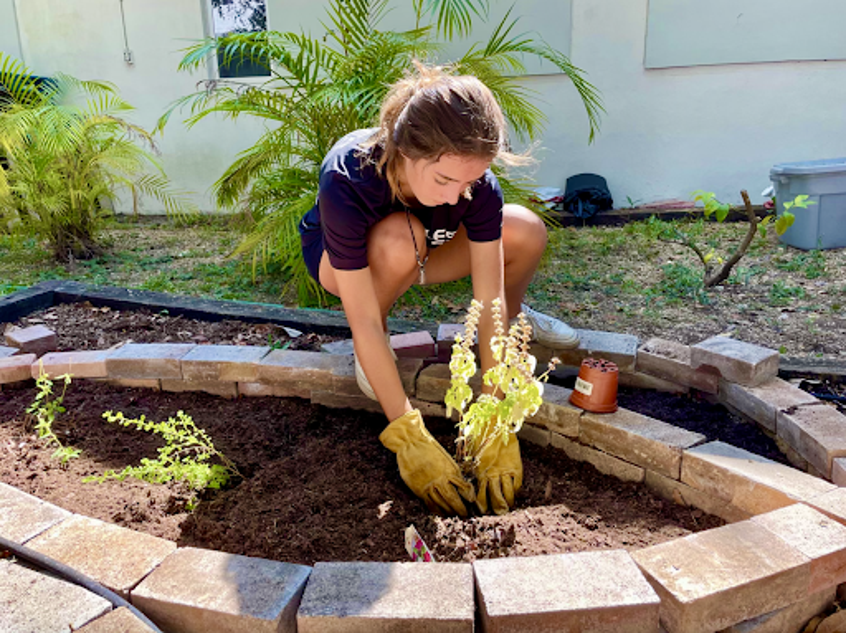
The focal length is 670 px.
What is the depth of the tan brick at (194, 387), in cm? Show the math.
Opposite edges: (160, 385), (237, 390)
True span ≈ 28.2 cm
Span in the image = √((237 - 160)² + (390 - 385)²) = 77 px
Distance = focal length × true span / span in the image = 670 × 28.2 / 77 = 245.4 cm
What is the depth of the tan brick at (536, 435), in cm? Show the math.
Opposite edges: (519, 431), (550, 441)
True span ≈ 10.2 cm
Span in the image = √((550 - 519)² + (441 - 431)²) = 33 px
Distance = focal length × true span / span in the image = 670 × 10.2 / 33 = 207.1 cm
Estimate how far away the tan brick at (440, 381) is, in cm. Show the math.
Opposite edges: (415, 381), (481, 385)
True span ≈ 22.3 cm
Span in the image = √((481 - 415)² + (385 - 381)²) = 66 px
Distance = focal length × true span / span in the image = 670 × 22.3 / 66 = 226.4 cm
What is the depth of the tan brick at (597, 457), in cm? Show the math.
Opposite edges: (550, 441), (644, 480)
True span ≈ 29.6 cm
Span in the image = √((644 - 550)² + (480 - 441)²) = 102 px
Distance = focal length × true span / span in the image = 670 × 29.6 / 102 = 194.4 cm
